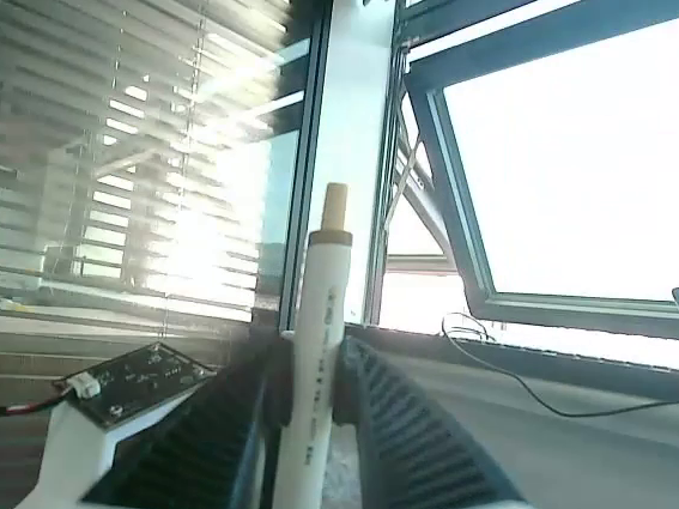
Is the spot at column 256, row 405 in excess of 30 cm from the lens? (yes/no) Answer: No.
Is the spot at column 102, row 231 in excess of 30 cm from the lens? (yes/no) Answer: Yes.
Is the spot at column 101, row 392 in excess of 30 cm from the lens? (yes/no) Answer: No.
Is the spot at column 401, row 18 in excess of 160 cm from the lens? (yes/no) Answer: No.
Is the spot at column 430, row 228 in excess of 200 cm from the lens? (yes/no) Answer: No.
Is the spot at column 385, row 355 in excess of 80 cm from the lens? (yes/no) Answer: No.
